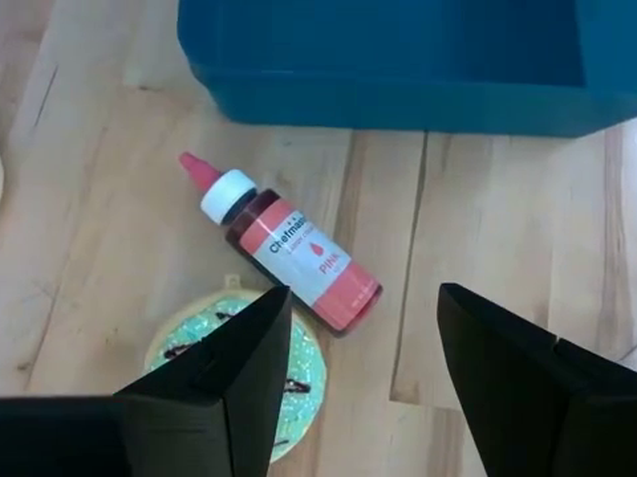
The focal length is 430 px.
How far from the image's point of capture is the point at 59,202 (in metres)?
0.224

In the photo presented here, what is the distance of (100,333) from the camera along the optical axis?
21.5cm

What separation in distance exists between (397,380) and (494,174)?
13.3cm

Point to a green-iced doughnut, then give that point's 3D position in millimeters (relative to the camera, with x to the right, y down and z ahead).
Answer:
(301, 408), at (-7, 76, 192)

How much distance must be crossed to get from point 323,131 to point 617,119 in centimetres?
16.2

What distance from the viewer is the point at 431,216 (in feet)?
0.803

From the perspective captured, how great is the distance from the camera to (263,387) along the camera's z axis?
0.078 m

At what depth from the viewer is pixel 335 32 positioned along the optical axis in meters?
0.258

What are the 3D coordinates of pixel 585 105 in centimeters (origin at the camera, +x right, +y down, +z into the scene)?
(13.3, -6.6, 20.8)

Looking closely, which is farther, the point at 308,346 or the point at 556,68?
the point at 556,68

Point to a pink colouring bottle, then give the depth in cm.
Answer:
[289,255], 19.8 cm

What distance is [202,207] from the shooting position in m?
0.212

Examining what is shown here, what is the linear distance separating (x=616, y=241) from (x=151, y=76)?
289 mm

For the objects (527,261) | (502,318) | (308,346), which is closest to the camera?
(502,318)

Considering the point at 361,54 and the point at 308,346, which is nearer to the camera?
the point at 308,346

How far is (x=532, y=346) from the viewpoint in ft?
0.231

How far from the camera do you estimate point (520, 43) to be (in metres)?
0.272

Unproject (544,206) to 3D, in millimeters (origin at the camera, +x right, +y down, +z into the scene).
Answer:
(136, -20, 254)

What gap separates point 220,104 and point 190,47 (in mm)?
32
